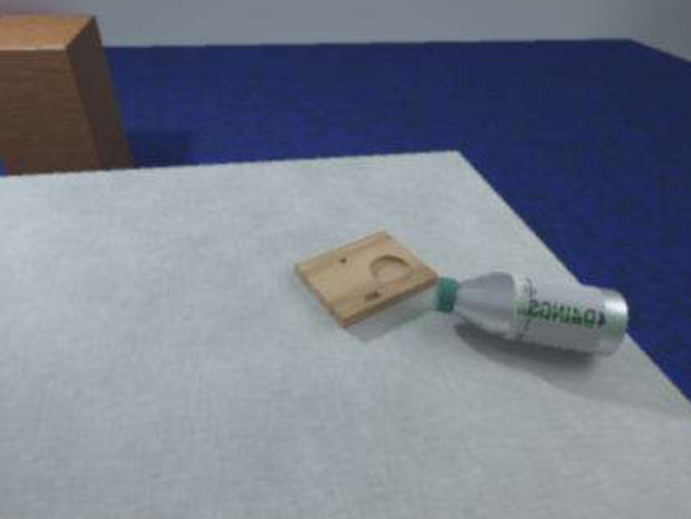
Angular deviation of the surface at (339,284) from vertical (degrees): 90°
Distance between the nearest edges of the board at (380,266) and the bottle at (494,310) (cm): 1.8 cm
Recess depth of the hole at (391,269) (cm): 0.6 cm
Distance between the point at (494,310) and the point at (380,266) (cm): 12.0 cm
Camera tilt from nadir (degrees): 50°
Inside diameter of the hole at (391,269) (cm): 4.1 cm
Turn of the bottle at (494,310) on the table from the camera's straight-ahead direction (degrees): 84°
